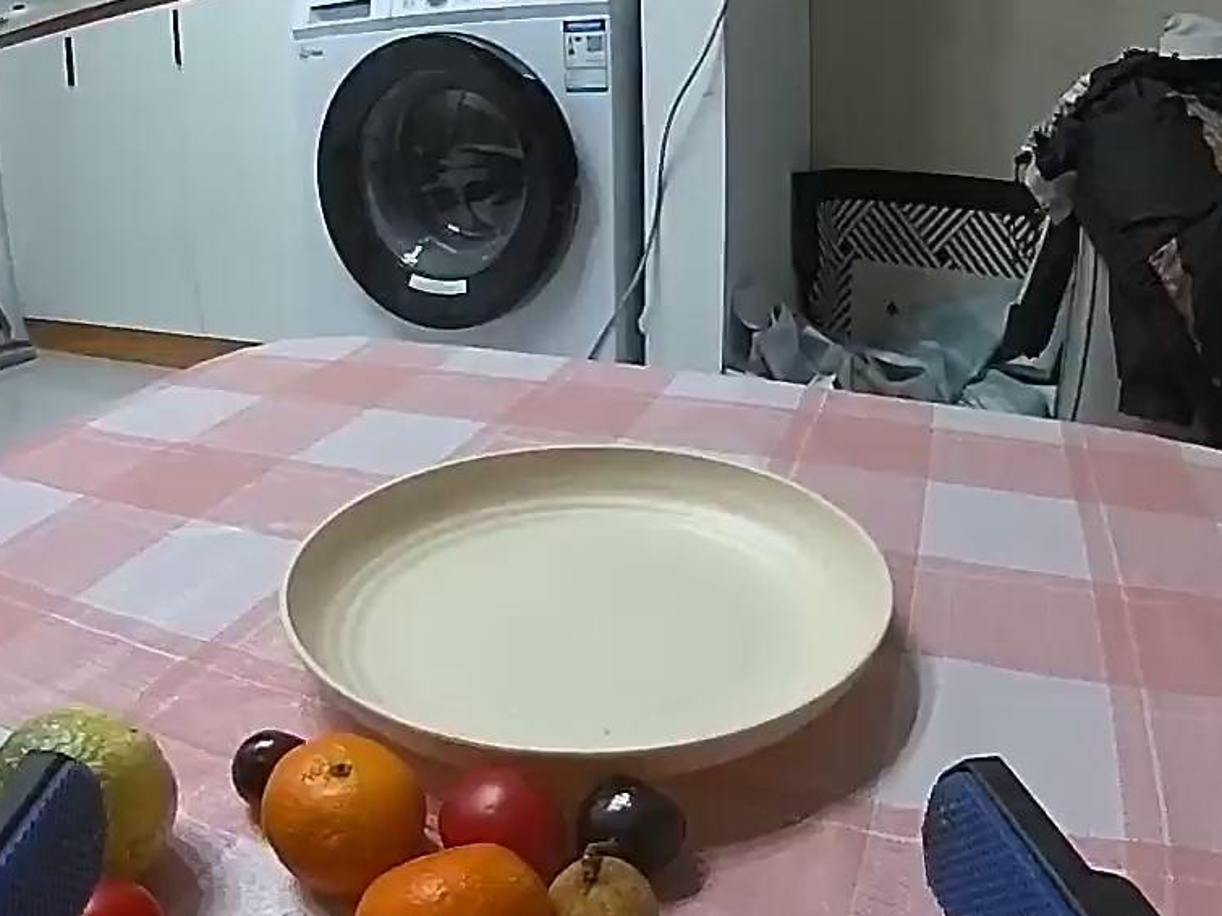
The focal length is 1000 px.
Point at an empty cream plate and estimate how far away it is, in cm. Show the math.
Position in the image: (585, 606)
Endpoints: (280, 601), (893, 616)
Apparent span = sqrt((893 - 280)^2 + (616 - 601)^2) = 613 px
True span: about 19.2 cm
Distance = focal length * true span / apparent span = 1000 * 19.2 / 613 = 31.3 cm
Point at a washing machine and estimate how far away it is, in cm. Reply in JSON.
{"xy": [471, 152], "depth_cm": 171.2}
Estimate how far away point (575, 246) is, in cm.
151.9
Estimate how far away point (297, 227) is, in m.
1.995
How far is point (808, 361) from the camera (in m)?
1.541
